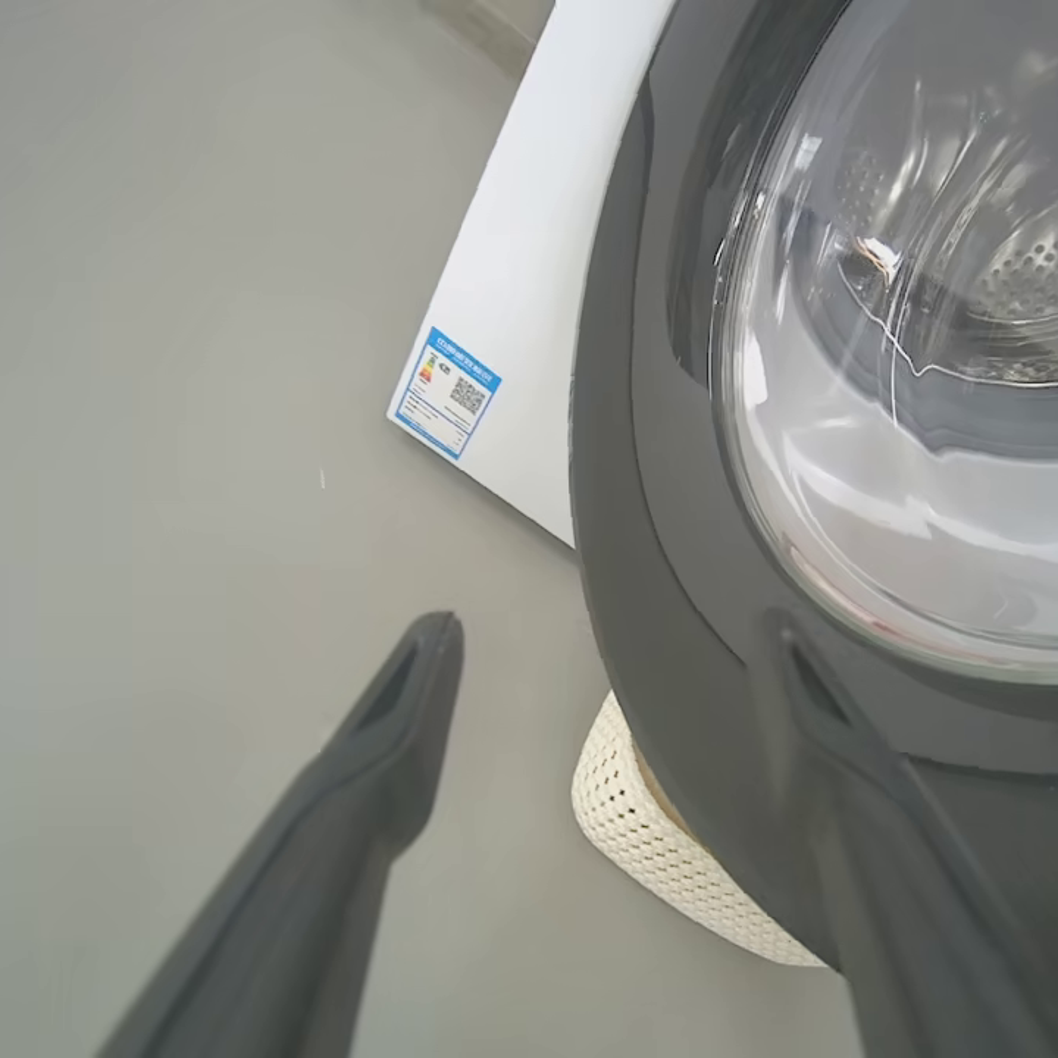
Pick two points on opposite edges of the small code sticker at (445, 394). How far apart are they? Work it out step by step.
True size ≈ 7.2 cm
Endpoints: (411, 375), (482, 414)
Size in the image = √((482 - 411)² + (414 - 375)²) = 81 px
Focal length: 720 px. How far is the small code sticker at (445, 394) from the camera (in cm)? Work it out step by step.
Depth = focal length · true size / size in the image = 720 · 7.2 / 81 = 64.0 cm
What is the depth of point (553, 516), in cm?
68.4
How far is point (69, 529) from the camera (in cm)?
50.8
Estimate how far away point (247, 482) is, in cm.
59.7
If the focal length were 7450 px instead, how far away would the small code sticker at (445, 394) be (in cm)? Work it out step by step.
Depth = focal length · true size / size in the image = 7450 · 7.2 / 81 = 662.2 cm
